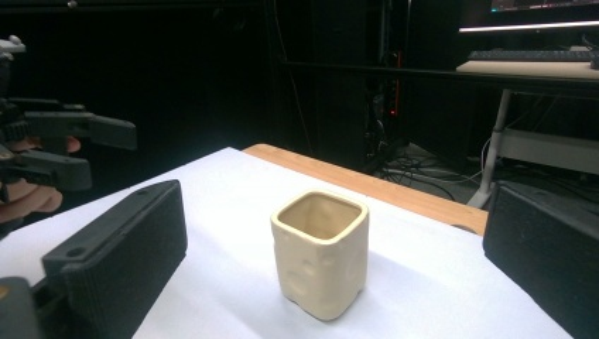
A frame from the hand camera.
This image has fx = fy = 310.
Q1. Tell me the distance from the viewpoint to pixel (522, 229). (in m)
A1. 0.074 meters

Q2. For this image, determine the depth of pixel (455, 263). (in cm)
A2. 38.0 centimeters

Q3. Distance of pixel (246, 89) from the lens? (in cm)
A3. 161.5 centimeters

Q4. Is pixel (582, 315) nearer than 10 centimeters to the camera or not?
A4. Yes

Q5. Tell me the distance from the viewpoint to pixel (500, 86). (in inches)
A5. 38.1 inches

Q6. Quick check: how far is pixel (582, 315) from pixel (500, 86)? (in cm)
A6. 111.5 centimeters

